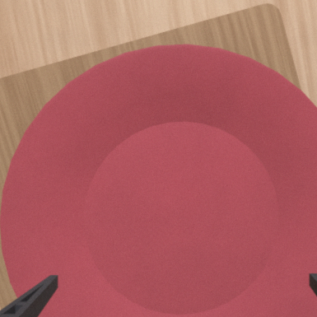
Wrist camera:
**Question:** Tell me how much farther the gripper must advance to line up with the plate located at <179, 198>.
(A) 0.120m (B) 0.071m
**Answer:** (A) 0.120m

